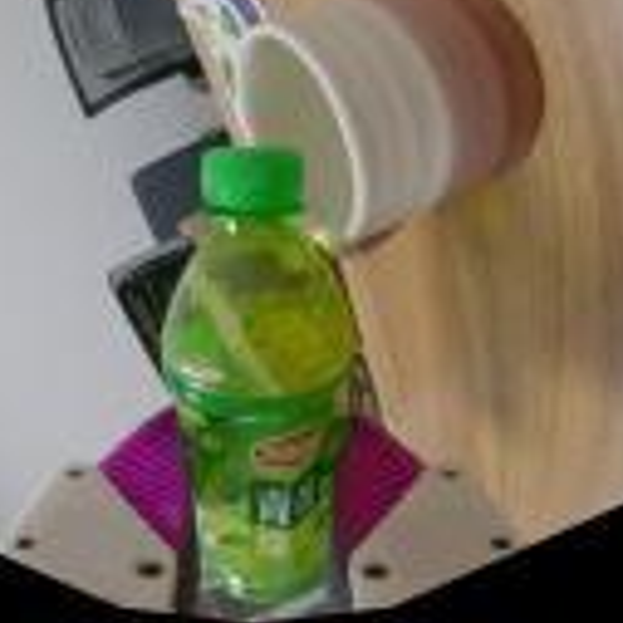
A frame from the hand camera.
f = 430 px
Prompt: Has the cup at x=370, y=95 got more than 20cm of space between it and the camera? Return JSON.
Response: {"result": false}

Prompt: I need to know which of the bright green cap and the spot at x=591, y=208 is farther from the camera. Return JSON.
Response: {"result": "spot at x=591, y=208"}

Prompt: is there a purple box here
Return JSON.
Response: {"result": false}

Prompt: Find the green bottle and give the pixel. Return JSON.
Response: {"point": [262, 375]}

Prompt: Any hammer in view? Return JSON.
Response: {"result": false}

